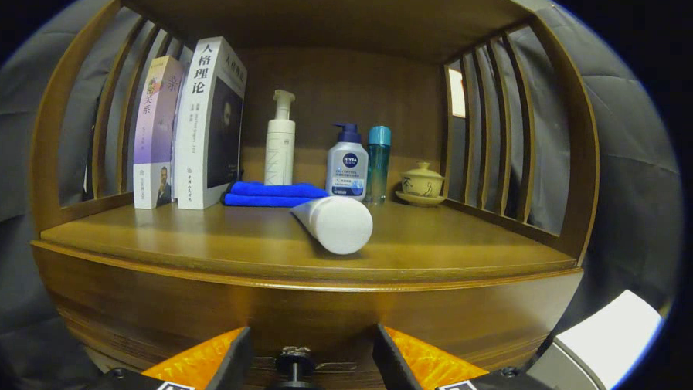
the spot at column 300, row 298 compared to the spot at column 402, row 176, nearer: spot at column 300, row 298
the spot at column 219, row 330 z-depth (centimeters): 11.8
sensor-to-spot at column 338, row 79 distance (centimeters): 46.1
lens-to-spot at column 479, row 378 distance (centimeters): 5.9
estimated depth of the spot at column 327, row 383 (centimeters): 12.7
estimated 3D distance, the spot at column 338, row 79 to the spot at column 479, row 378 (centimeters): 53.1
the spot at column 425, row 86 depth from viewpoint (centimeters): 48.3
